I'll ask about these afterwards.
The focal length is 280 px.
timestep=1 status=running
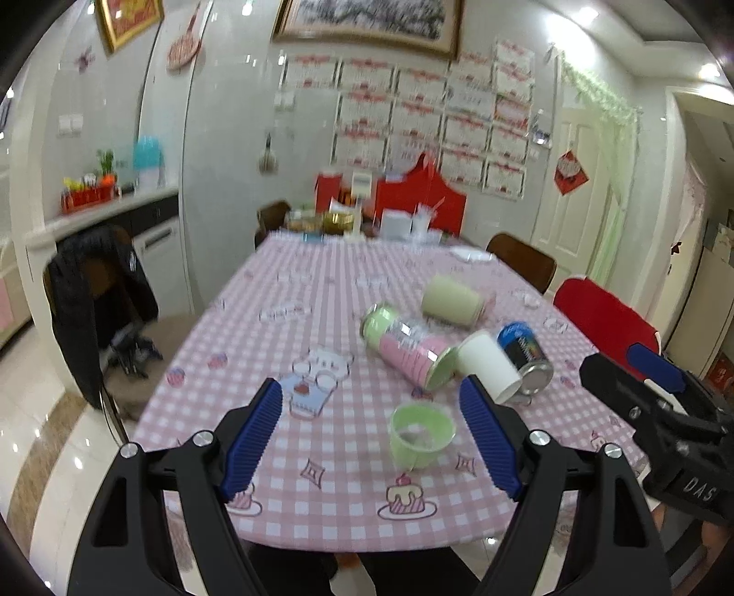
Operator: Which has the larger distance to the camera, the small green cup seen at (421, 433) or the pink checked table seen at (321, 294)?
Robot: the pink checked table
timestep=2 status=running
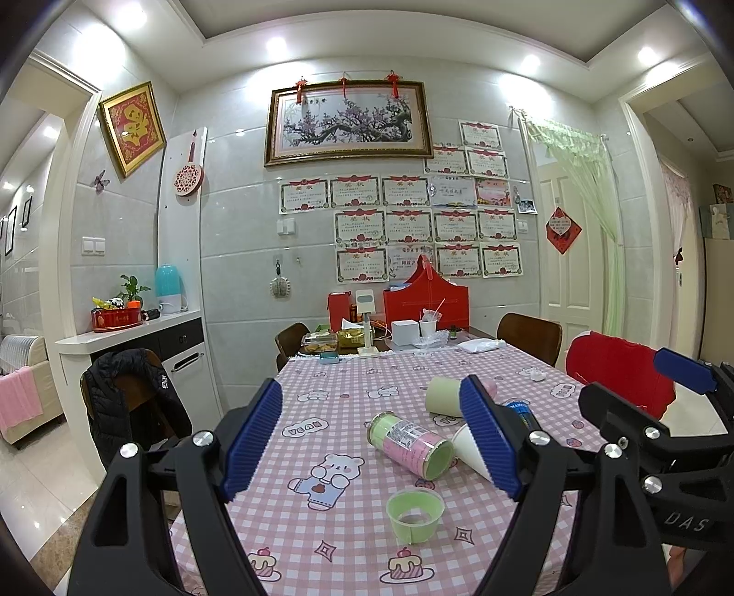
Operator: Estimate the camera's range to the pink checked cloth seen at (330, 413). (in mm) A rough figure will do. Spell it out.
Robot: five hundred eighty millimetres
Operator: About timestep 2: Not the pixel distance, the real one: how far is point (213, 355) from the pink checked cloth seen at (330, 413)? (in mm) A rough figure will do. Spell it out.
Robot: one thousand two hundred sixty-eight millimetres
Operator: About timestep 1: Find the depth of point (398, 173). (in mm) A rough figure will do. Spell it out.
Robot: one thousand three hundred three millimetres
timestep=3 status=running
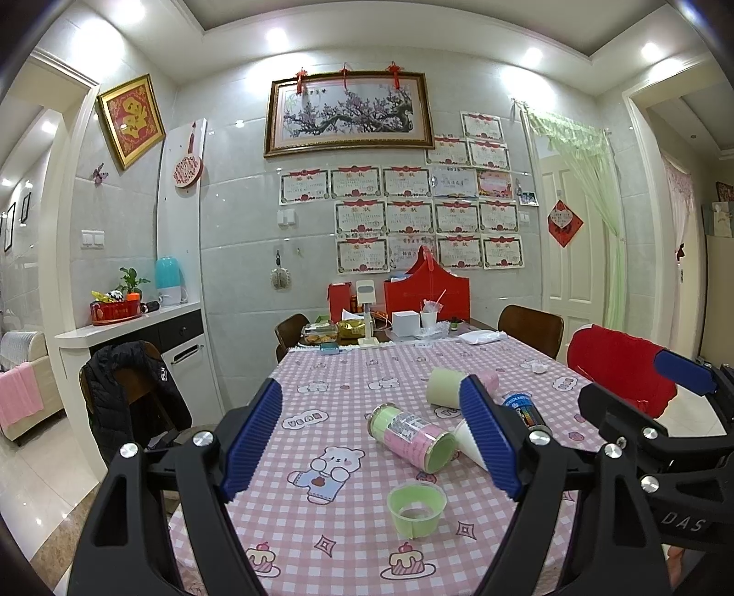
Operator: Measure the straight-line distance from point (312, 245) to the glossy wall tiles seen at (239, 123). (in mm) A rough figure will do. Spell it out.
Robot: nine hundred forty-seven millimetres
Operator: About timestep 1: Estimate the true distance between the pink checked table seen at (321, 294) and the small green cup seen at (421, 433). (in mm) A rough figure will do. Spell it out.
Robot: three hundred fifty-four millimetres
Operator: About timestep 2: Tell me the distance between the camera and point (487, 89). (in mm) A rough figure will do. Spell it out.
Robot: one thousand three hundred eighty-nine millimetres
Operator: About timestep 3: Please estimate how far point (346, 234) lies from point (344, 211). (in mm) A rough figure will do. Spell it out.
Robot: one hundred twenty-eight millimetres
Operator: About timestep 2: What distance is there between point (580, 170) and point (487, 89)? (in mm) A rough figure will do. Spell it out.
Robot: eight hundred seventy-three millimetres
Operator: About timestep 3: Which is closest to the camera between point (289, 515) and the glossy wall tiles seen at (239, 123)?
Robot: point (289, 515)
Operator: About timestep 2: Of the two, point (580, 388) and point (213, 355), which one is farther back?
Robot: point (213, 355)
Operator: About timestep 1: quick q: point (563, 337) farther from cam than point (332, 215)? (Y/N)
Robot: N
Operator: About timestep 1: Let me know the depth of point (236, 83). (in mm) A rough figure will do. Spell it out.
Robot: nine hundred seventy-six millimetres
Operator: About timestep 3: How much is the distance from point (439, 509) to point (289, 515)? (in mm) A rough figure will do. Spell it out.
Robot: one hundred eighty-one millimetres
